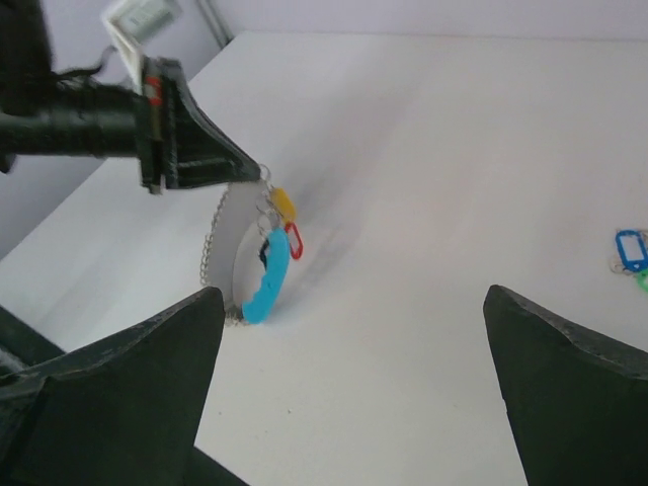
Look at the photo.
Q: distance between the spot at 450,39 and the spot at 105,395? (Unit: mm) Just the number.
753

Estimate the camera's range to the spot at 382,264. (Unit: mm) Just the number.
478

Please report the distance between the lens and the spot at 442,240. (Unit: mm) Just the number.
470

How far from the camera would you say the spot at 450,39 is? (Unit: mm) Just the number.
696

